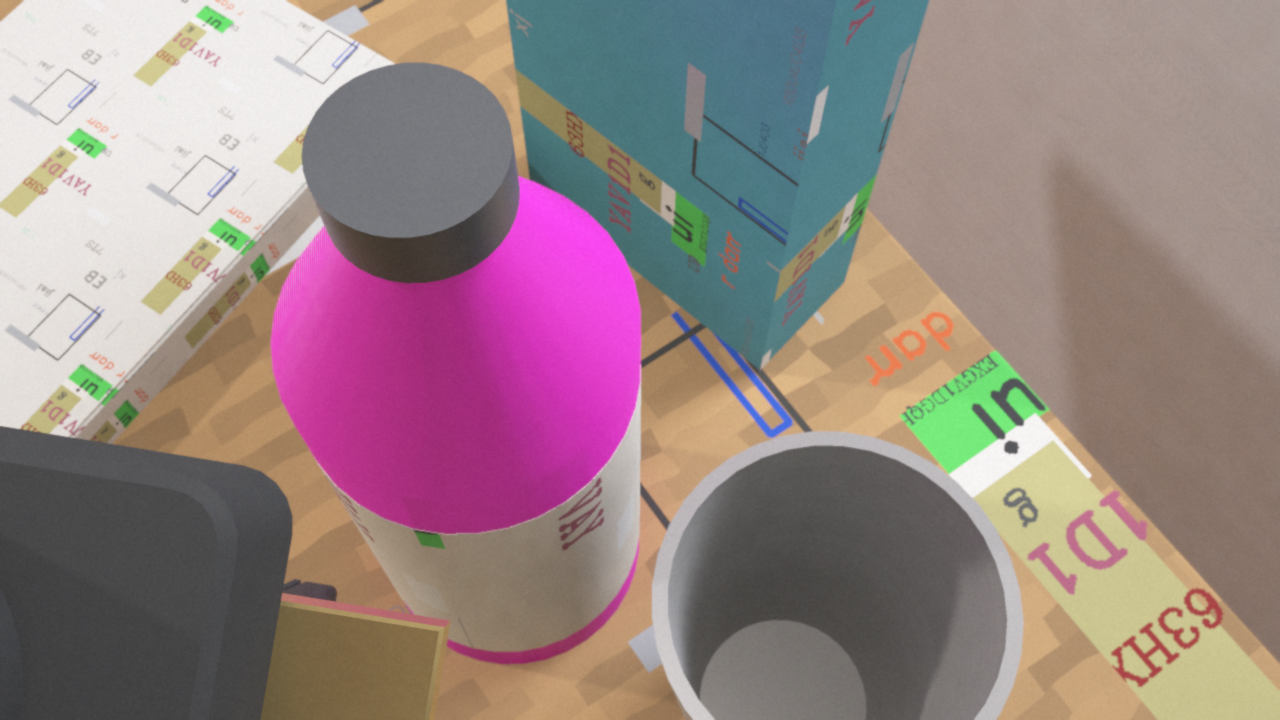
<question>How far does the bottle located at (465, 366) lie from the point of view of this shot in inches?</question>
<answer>The camera is 8.1 inches from the bottle located at (465, 366).</answer>
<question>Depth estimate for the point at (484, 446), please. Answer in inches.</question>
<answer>I'd estimate 8.5 inches.</answer>
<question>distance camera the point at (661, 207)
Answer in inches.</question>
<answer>The point at (661, 207) sits about 13.5 inches away.</answer>
